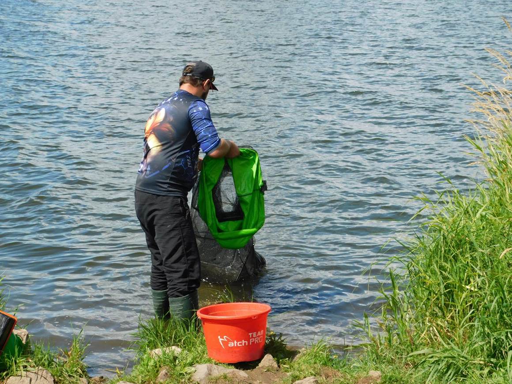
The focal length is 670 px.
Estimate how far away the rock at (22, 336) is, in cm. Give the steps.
Edge pixels: (15, 329), (27, 342)
True span ≈ 13.5 cm
Apparent span = √((27 − 15)² + (342 − 329)²) = 18 px
Depth = focal length × true span ÷ apparent span = 670 × 13.5 ÷ 18 = 502.5 cm
